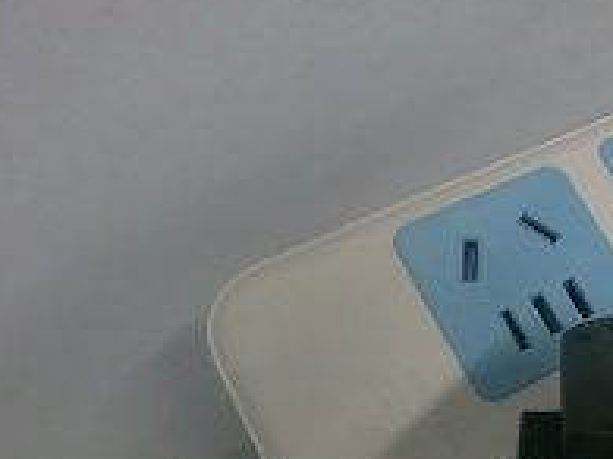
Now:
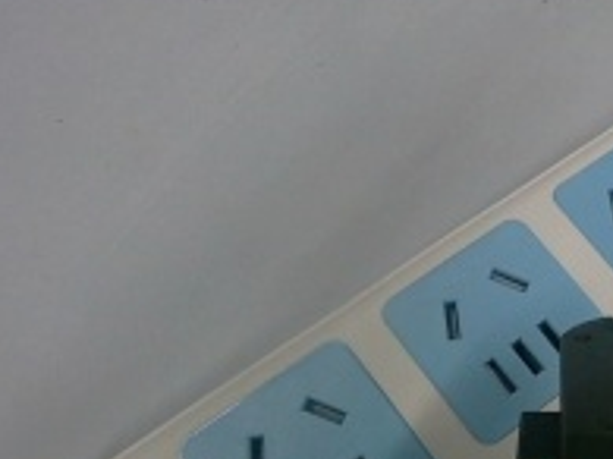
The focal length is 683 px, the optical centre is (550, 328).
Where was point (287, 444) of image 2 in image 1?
[501, 253]
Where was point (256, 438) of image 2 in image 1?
[471, 241]
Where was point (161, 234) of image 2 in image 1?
[343, 63]
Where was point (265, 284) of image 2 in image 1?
[441, 130]
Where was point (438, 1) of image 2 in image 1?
out of view
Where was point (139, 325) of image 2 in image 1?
[314, 144]
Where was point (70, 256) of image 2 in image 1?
[251, 66]
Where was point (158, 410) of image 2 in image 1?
[326, 227]
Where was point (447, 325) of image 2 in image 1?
out of view
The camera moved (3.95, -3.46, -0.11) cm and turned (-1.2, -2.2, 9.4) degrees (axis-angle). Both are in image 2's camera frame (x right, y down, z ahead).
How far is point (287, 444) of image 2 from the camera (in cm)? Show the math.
In image 1: (501, 253)
Lens distortion: small
Corrected for the turn = (501, 253) rotated by (1.2, 2.2, -9.4) degrees = (514, 246)
Parallax in x = 514 − 287 = 227 px
Pixels from centre = 514 − 550 = -36 px
Depth = (focal length × move right − pixels from centre × move ahead) ÷ parallax = (683 × 3.95 − (-36) × (-0.11)) ÷ 227 = (2697.85 − 3.96) ÷ 227 = 2693.89 ÷ 227 = 11.9 cm
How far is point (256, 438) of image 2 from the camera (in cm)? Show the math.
In image 1: (471, 241)
Lens distortion: small
Corrected for the turn = (471, 241) rotated by (1.2, 2.2, -9.4) degrees = (483, 239)
Parallax in x = 483 − 256 = 227 px
Pixels from centre = 483 − 550 = -67 px
Depth = (focal length × move right − pixels from centre × move ahead) ÷ parallax = (683 × 3.95 − (-67) × (-0.11)) ÷ 227 = (2697.85 − 7.37) ÷ 227 = 2690.48 ÷ 227 = 11.9 cm
